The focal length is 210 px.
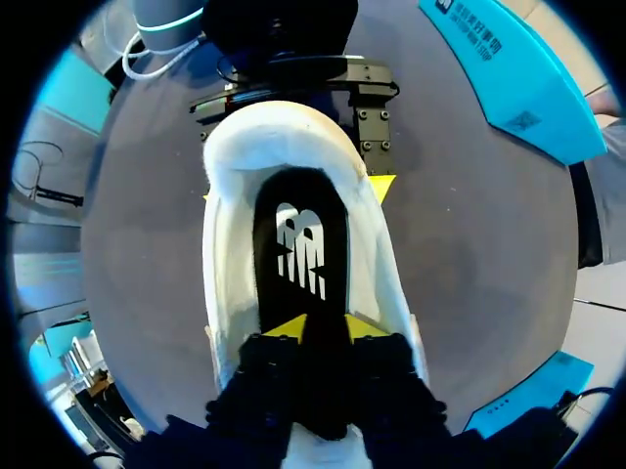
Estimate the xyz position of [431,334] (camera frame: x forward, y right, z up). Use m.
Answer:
(0.164, 0.101, -0.091)

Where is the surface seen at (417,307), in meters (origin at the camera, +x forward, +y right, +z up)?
(0.164, 0.081, -0.060)

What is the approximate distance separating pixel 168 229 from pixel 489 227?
32.8cm

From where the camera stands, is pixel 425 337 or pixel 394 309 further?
pixel 425 337

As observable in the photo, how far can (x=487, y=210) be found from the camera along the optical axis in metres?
0.167

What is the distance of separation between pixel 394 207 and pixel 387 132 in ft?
0.230

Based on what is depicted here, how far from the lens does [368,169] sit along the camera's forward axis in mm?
113

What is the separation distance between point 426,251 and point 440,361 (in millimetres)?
121

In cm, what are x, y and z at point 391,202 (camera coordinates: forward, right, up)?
(16.5, 5.5, 3.1)

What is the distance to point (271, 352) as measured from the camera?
76 mm

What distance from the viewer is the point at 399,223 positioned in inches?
6.50

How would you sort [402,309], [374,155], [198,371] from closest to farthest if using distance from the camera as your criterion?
1. [402,309]
2. [374,155]
3. [198,371]

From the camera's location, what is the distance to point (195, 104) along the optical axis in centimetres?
9.2

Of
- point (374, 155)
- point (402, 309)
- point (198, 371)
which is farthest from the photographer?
point (198, 371)

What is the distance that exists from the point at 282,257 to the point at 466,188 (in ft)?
0.601

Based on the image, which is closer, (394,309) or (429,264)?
(394,309)

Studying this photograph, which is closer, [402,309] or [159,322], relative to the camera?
[402,309]

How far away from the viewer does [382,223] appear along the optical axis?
85 millimetres

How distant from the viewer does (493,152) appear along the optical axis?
16.9 cm

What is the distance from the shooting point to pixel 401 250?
0.165 m

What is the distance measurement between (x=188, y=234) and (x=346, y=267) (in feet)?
0.490

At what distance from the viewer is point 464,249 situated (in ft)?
0.545

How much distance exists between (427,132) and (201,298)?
270 mm
